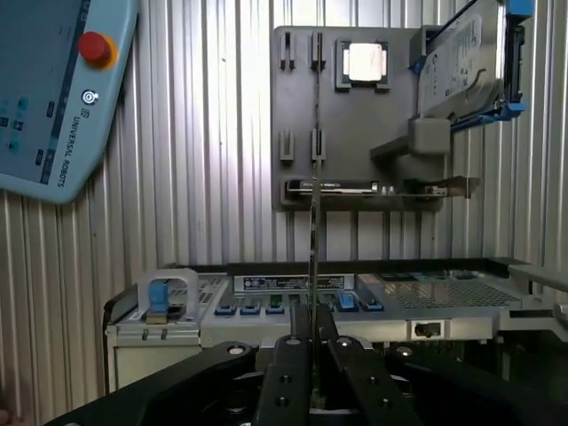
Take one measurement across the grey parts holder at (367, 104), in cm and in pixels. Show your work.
Physical size ≈ 21.6 cm
Edge pixels: (358, 27), (358, 209)
Apparent size = 209 - 27 = 182 px
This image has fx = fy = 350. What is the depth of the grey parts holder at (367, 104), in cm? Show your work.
Distance = focal length × physical size / apparent size = 350 × 21.6 / 182 = 41.5 cm
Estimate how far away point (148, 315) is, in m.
0.267
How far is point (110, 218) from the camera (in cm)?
42.2
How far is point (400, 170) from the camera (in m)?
0.419
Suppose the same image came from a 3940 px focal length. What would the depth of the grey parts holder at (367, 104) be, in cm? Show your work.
Distance = focal length × physical size / apparent size = 3940 × 21.6 / 182 = 467.6 cm
